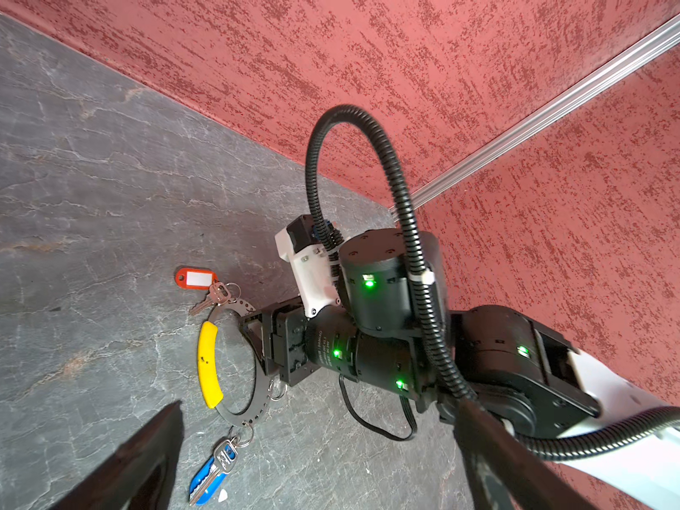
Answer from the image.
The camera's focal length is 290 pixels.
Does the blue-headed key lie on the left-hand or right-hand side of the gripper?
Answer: left
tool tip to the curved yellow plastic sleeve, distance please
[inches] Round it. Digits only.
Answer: 10
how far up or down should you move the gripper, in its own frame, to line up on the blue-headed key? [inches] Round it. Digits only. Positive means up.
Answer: -8
